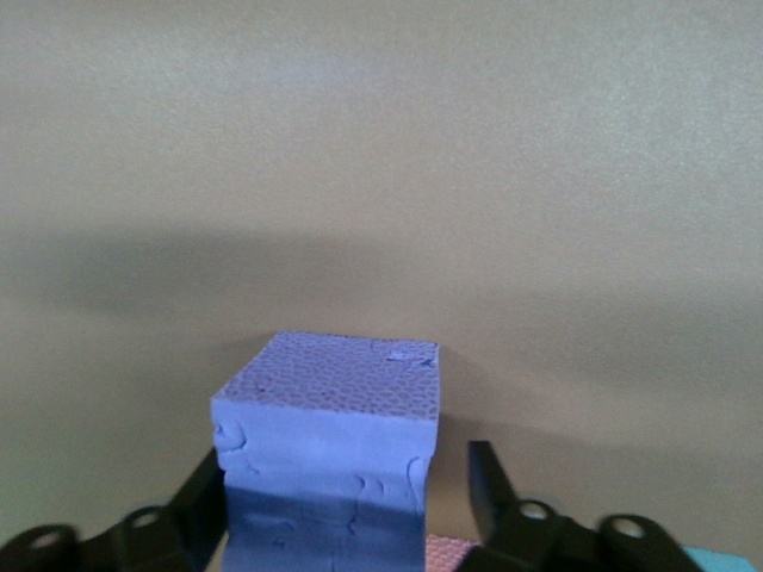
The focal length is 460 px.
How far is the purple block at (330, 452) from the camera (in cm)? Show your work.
True size ~ 5.8 cm
Edges: (218, 452), (433, 452)
Apparent size = 433 - 218 = 215 px
Distance = focal length * true size / apparent size = 460 * 5.8 / 215 = 12.4 cm
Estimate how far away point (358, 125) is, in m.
0.160
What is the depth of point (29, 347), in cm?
19.3
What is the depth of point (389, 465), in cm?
12.0
